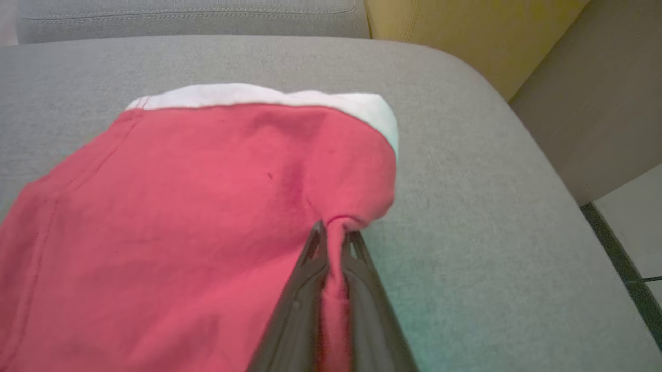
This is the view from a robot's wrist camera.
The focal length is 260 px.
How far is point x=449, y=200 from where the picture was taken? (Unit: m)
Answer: Roughly 0.188 metres from the viewpoint.
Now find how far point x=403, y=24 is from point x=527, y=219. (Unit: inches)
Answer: Just about 14.1 inches.
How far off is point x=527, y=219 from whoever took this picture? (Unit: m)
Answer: It's 0.193 metres away.
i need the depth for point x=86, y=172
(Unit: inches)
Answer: The depth is 5.9 inches.
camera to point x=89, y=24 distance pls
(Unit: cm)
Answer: Close to 33.8 centimetres.
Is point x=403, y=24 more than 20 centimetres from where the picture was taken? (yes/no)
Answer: yes
